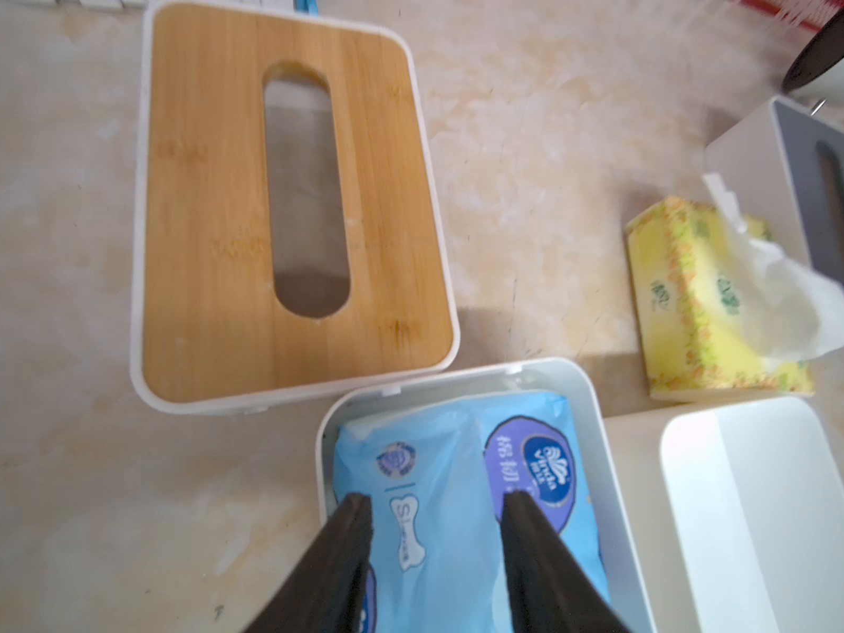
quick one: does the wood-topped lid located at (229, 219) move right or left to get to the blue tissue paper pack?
right
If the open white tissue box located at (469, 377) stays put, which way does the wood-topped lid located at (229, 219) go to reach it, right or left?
right
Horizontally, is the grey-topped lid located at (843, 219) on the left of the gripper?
no
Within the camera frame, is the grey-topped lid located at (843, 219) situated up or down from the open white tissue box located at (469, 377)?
up
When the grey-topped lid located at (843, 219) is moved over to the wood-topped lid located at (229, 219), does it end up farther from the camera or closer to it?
closer
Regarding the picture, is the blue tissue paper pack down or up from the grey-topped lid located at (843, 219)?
down
